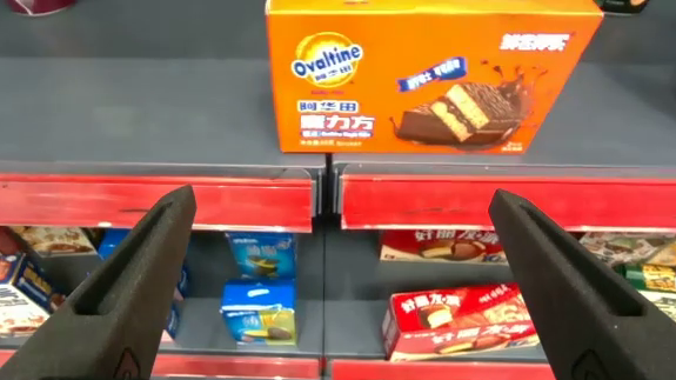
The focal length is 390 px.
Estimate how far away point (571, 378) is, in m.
0.085
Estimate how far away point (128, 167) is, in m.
0.280
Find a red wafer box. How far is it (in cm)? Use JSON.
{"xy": [454, 321], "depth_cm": 52.5}
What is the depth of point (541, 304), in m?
0.097
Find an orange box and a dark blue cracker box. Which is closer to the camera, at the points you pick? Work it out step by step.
Orange box: pixel (409, 75), depth: about 23.6 cm
Dark blue cracker box: pixel (258, 300), depth: about 52.8 cm
Compare the depths: 23.6 < 52.8
Answer: orange box
